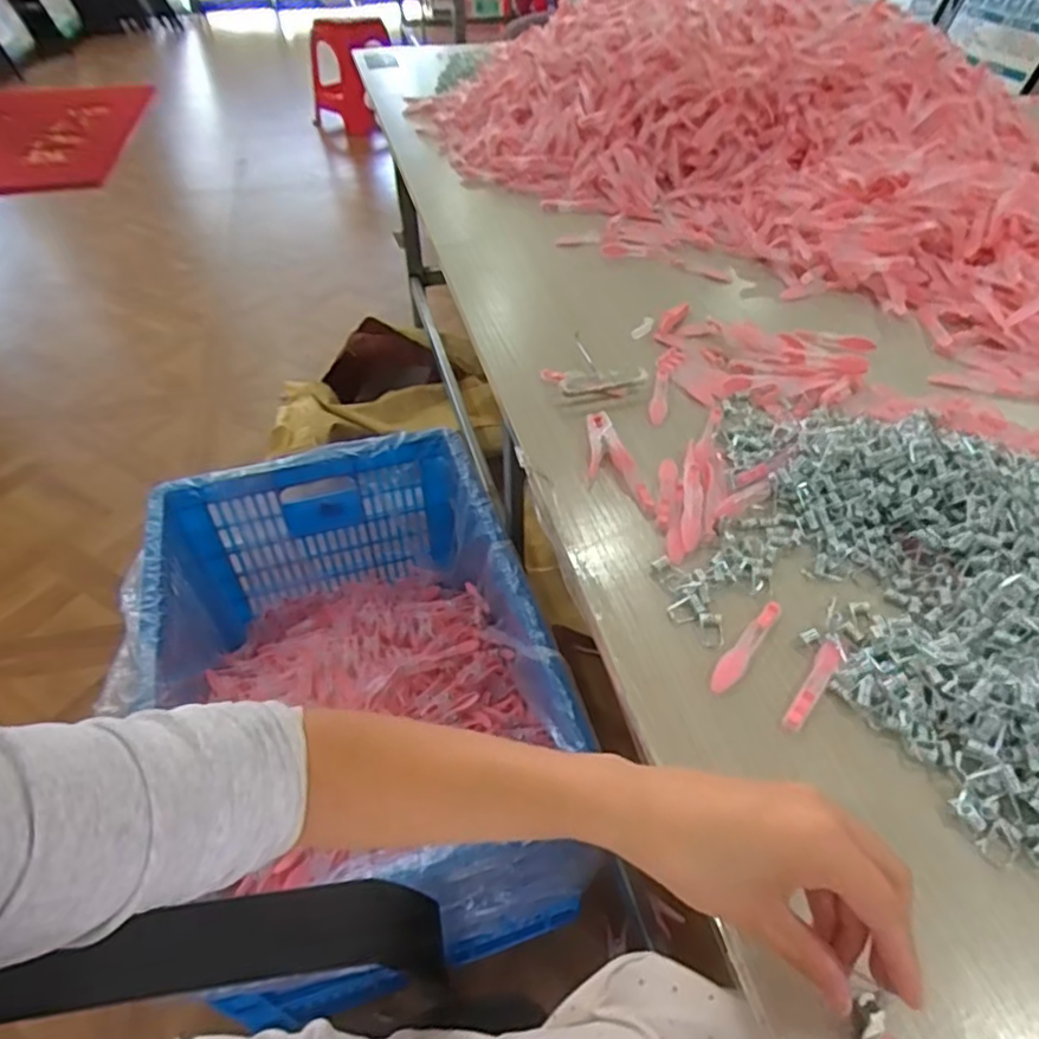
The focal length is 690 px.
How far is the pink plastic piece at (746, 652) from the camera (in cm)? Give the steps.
Edge pixels: (781, 609), (711, 691)
Real size: about 6.9 cm
Size in pixels = sqrt((781 - 711)^2 + (691 - 609)^2) = 108 px
Distance from the camera = focal length * real size / size in pixels = 690 * 6.9 / 108 = 44.1 cm
